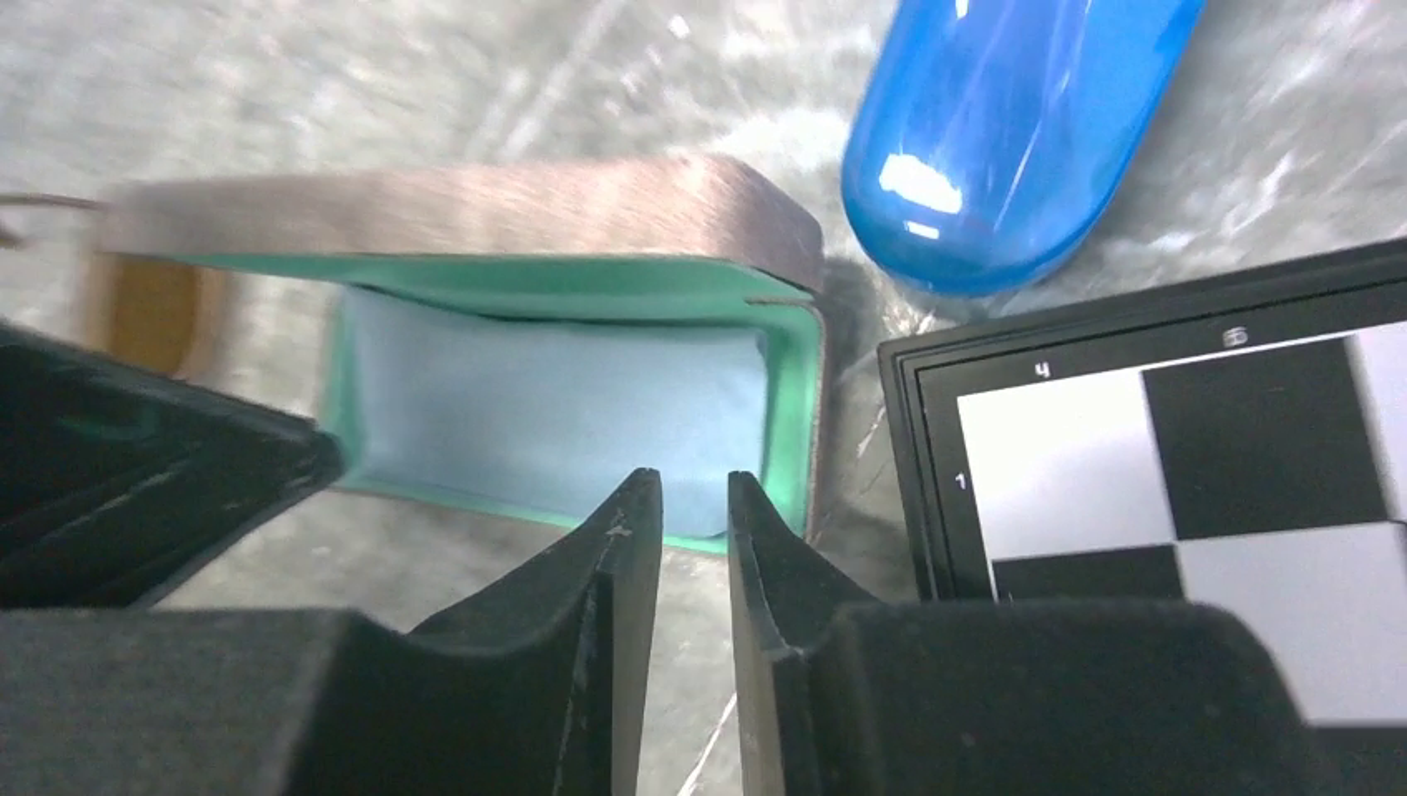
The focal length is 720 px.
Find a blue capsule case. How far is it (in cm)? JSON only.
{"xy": [1017, 83], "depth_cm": 14.0}
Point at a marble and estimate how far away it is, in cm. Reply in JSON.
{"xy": [158, 90], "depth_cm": 28.6}
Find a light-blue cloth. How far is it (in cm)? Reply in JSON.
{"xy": [520, 410], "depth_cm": 21.5}
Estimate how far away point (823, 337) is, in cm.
17.4
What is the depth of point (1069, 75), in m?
0.137
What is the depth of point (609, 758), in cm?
7.8
